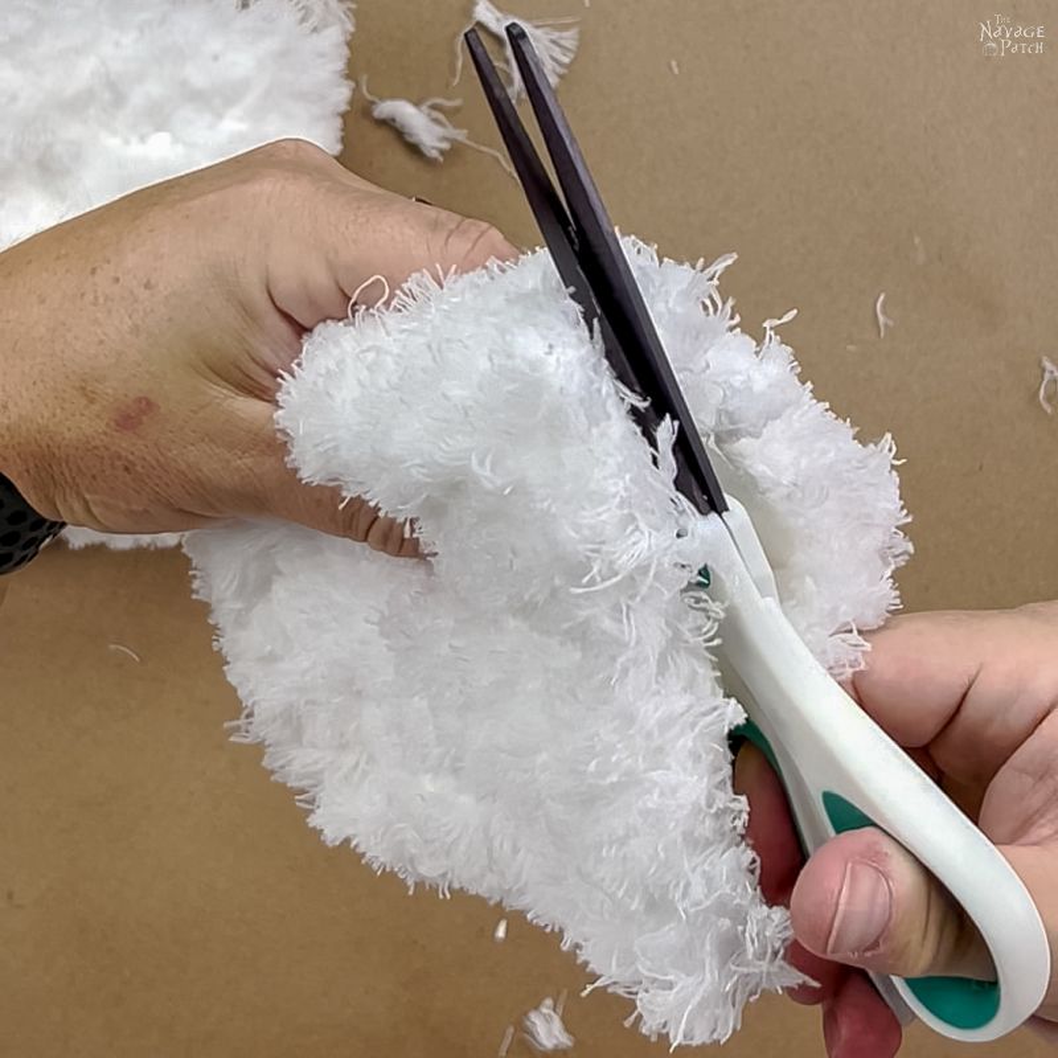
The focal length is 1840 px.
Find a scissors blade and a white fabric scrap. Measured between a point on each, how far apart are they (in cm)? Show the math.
Scissors blade: at (614, 281), depth ≈ 33.2 cm
White fabric scrap: at (549, 616), depth ≈ 36.4 cm
Difference in the image plane ≈ 6.3 cm
Depth difference = 36.4 − 33.2 = 3.2 cm
Distance = √(difference in the image plane² + depth difference²) = √(6.3² + 3.2²) = 7.1 cm
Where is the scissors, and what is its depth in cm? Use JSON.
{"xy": [758, 626], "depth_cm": 34.8}
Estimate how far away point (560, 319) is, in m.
0.34
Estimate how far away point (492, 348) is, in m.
0.35
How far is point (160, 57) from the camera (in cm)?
53.9
